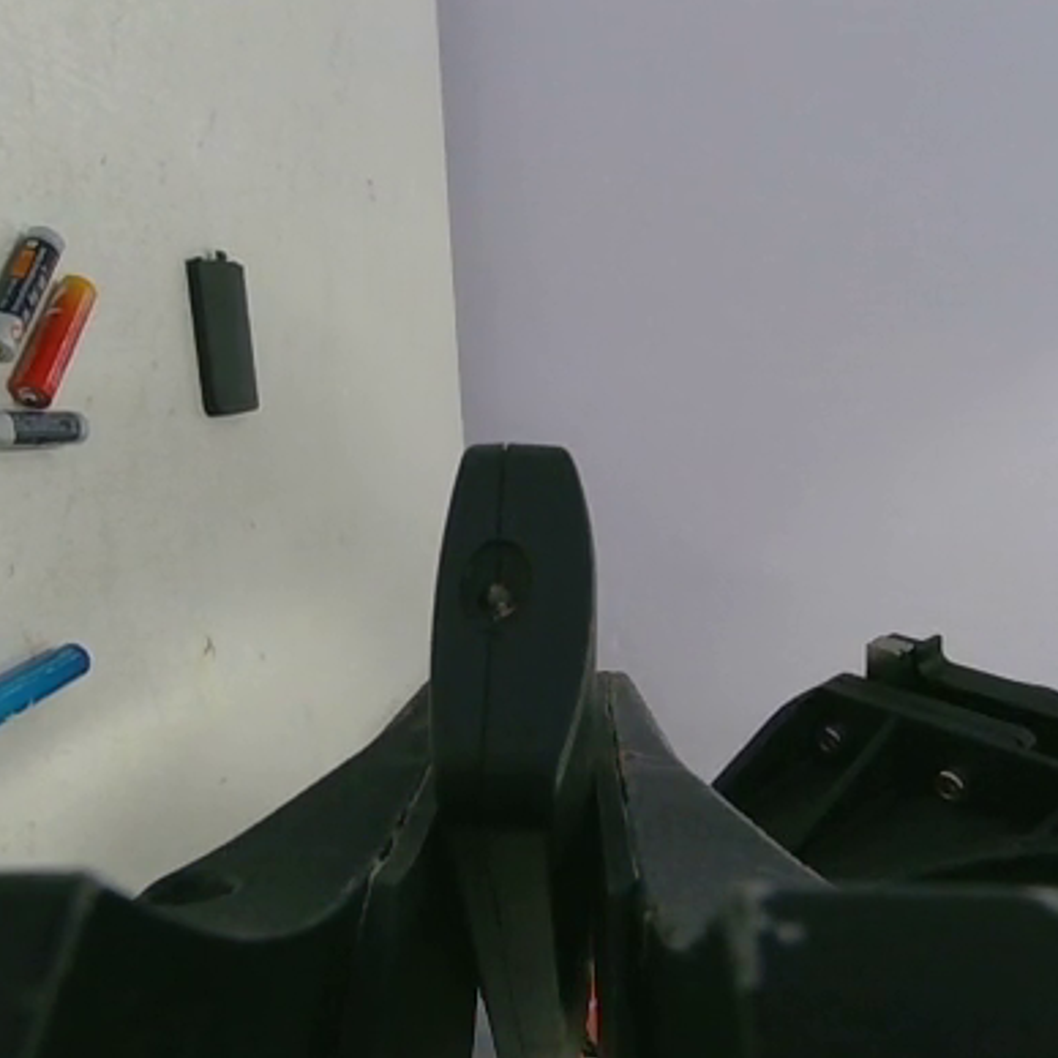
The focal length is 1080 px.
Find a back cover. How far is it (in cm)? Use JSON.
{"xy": [224, 334], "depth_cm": 39.8}
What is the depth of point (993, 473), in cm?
77.4
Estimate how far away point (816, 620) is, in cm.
80.7
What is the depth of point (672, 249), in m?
0.79
